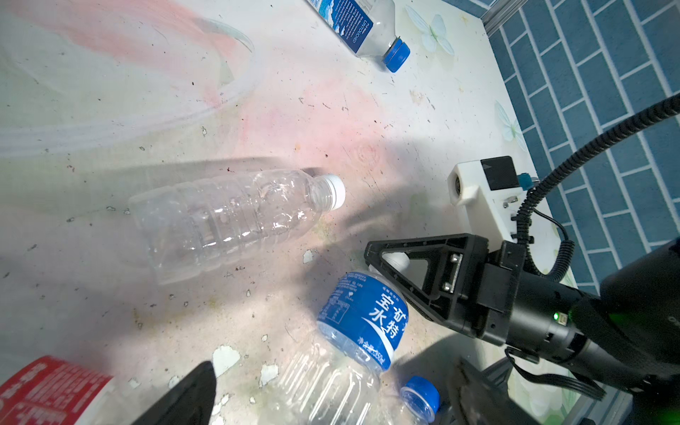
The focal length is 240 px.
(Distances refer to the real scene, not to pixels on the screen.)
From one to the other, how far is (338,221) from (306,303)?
0.082 meters

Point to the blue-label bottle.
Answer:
[364, 319]

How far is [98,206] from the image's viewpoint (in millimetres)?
162

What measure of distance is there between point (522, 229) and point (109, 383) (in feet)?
0.910

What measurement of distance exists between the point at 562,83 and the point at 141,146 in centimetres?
73.5

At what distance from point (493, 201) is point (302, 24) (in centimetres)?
28.1

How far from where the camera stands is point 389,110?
32.2cm

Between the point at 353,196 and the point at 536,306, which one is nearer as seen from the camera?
the point at 536,306

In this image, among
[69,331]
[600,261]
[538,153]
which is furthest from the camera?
[538,153]

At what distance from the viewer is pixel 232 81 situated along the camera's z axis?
22.7 centimetres

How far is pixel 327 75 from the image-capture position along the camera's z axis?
11.17 inches

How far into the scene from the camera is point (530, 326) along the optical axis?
6.19 inches

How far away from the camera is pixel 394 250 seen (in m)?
0.197

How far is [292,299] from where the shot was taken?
0.680 feet

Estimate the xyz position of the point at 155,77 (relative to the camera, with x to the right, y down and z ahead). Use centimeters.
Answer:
(-14.5, -12.0, 19.7)

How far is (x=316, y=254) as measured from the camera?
0.227 meters

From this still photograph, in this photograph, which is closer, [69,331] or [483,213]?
[69,331]

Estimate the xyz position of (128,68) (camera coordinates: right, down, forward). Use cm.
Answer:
(-16.0, -12.2, 18.9)
